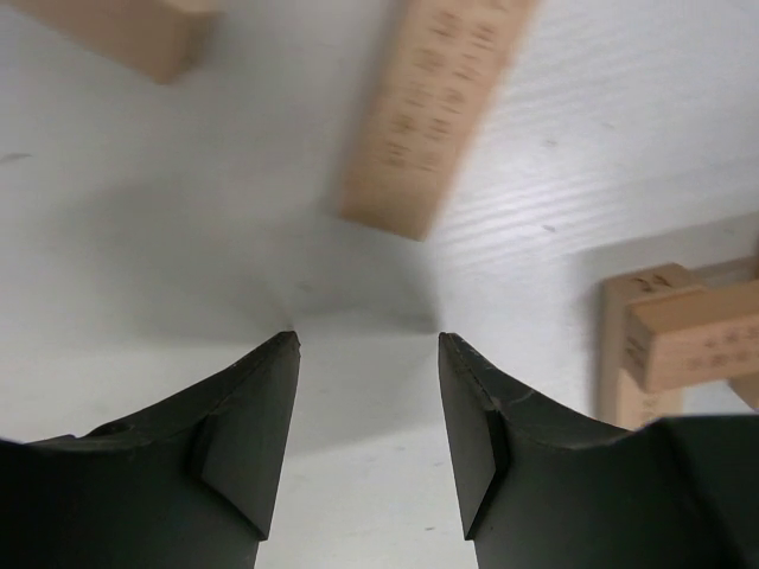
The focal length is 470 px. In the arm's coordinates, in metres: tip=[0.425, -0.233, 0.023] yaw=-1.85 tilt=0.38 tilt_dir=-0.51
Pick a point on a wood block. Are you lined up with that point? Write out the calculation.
Wood block: pixel (454, 48)
Where the gripper would land: (363, 332)
Error right in the picture ≈ 0.021 m
Error up in the picture ≈ 0.084 m
Picture right, in the arm's axes = (cos(yaw), sin(yaw)) = (cos(-1.85), sin(-1.85)) = (-0.276, -0.961)
Picture up, in the arm's axes = (-sin(yaw), cos(yaw)) = (0.961, -0.276)
Move = error right × picture right + error up × picture up = 0.021 × (-0.276, -0.961) + 0.084 × (0.961, -0.276) = (0.075, -0.043) m
Goal = tip + move = (0.425, -0.233) + (0.075, -0.043) = (0.500, -0.276) m
Length of the move = √(0.075² + (-0.043)²) = 0.086 m
Lined up (within 0.02 m)? 0.086 ≥ 0.02, so no
